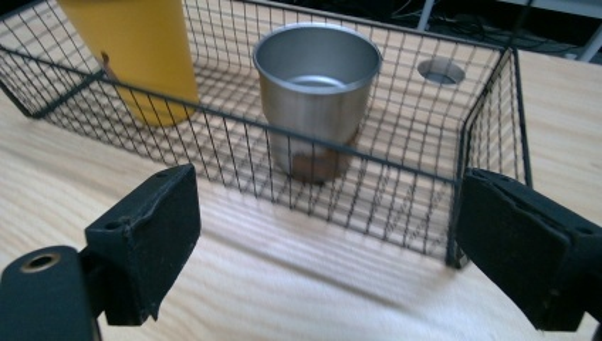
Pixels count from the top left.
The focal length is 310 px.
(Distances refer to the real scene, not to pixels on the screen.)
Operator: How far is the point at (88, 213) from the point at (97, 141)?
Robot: About 7.5 cm.
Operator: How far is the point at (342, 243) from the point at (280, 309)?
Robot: About 5.6 cm.
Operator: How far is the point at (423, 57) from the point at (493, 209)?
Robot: About 31.9 cm.
